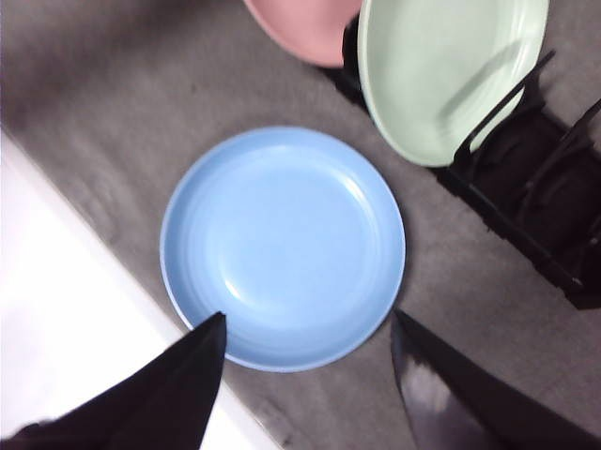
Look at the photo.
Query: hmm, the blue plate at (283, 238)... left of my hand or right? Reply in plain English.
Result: In the photo, the blue plate at (283, 238) is found to the left of the gripper.
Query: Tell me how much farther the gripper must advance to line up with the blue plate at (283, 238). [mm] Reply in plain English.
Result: Ignoring sideways offset, the blue plate at (283, 238) is ahead of the fingertips along the tool axis by 235 mm.
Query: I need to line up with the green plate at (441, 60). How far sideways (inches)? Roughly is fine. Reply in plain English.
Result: The horizontal offset in the image from the tool tip to the green plate at (441, 60) is 4 in to the right.
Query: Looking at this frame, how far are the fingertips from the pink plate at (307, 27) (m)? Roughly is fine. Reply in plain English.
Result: The gap between the jaw tips and the pink plate at (307, 27) is about 0.32 m.
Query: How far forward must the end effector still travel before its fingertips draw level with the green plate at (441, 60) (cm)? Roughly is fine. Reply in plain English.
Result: Looking down the gripper's axis, the fingertips are behind the green plate at (441, 60) by 28 cm.
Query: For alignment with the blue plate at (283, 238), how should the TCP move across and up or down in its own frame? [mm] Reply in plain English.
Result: The in-plane displacement from the gripper axis to the blue plate at (283, 238) amounts to 22 mm to the left and 73 mm down.
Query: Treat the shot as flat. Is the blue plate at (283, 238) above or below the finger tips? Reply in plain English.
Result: The blue plate at (283, 238) appears above the finger tips in the shot.
